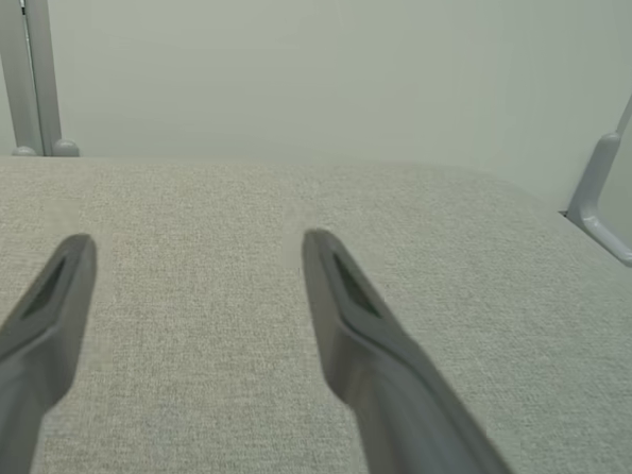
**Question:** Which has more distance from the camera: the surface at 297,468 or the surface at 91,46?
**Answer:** the surface at 91,46

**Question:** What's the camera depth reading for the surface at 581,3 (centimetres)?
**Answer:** 81.8 cm

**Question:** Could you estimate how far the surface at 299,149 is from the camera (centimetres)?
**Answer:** 82.1 cm

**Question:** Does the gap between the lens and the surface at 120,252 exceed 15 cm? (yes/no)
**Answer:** yes

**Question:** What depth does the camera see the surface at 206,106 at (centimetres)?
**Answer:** 74.0 cm

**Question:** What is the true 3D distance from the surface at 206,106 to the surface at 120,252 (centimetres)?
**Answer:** 47.9 cm

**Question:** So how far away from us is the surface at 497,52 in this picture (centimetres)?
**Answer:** 82.5 cm

